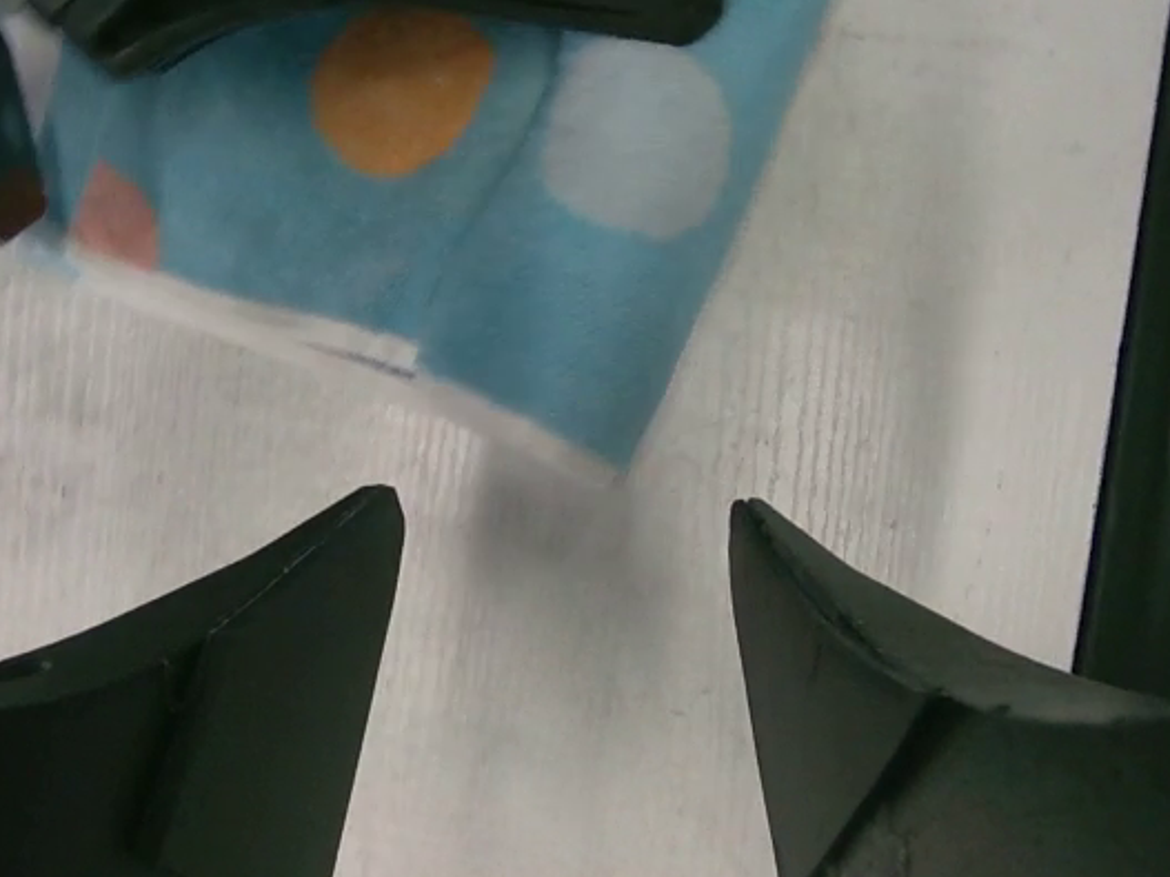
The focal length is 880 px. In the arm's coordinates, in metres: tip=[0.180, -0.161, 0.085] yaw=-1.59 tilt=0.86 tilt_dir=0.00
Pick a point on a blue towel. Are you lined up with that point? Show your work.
Blue towel: pixel (485, 209)
Spot straight below the gripper: (579, 474)
Offset right in the picture ≈ -0.022 m
Offset up in the picture ≈ 0.064 m
Picture right, in the arm's axes = (cos(yaw), sin(yaw)) = (cos(-1.59), sin(-1.59)) = (-0.019, -1.000)
Picture up, in the arm's axes = (-sin(yaw), cos(yaw)) = (1.000, -0.019)
Move = offset right · picture right + offset up · picture up = -0.022 · (-0.019, -1.000) + 0.064 · (1.000, -0.019) = (0.064, 0.021) m
New position = tip + move = (0.180, -0.161) + (0.064, 0.021) = (0.244, -0.140) m
Distance to move = √(0.064² + 0.021²) = 0.067 m
Lined up (within 0.02 m)? 0.067 ≥ 0.02, so no
